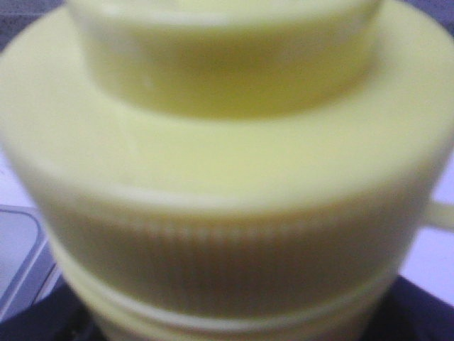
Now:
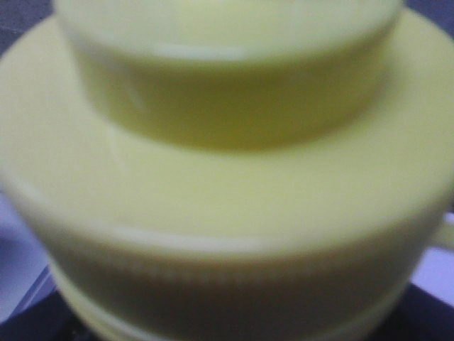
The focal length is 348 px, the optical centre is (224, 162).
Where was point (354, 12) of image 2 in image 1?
out of view
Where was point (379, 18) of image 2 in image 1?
out of view
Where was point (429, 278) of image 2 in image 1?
out of view
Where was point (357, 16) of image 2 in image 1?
out of view
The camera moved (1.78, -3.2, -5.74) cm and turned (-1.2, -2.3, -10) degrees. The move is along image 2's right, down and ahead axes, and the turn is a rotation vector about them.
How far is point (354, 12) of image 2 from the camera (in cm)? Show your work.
Match in image 1: out of view, so can't triangulate
Depth ≈ 7.3 cm
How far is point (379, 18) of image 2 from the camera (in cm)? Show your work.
Match in image 1: out of view, so can't triangulate
Depth ≈ 7.5 cm
